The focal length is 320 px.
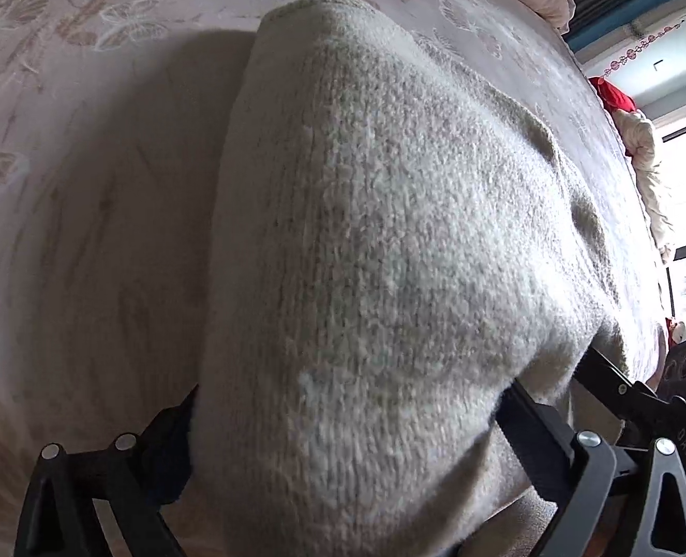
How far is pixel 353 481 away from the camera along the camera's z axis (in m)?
0.062

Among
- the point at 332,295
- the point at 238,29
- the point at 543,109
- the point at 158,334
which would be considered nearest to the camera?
the point at 332,295

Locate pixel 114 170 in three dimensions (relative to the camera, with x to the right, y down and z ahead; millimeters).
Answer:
(-100, -47, 108)

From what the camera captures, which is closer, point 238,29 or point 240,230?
point 240,230

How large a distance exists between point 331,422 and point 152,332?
0.268 ft

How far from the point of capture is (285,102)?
3.29 inches

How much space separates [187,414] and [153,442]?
0.015 metres

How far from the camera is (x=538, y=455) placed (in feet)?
0.231

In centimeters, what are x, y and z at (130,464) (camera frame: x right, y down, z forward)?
(-5.3, 4.5, 5.5)

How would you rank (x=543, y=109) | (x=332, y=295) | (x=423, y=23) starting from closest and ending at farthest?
(x=332, y=295) < (x=423, y=23) < (x=543, y=109)

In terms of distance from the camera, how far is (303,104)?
8.1 centimetres

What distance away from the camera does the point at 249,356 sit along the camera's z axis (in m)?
0.067

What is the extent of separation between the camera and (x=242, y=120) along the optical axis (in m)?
0.094

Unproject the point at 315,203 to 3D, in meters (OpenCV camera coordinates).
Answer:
(-0.006, -0.017, 0.072)

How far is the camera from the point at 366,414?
0.220 ft

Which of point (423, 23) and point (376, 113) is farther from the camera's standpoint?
point (423, 23)

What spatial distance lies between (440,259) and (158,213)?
109 millimetres

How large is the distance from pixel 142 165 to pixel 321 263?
106mm

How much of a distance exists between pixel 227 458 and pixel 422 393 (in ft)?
0.165

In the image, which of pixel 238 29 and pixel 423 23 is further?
pixel 423 23

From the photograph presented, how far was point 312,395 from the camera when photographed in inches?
2.53

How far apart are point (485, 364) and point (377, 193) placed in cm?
5.7

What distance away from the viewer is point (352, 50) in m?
0.087
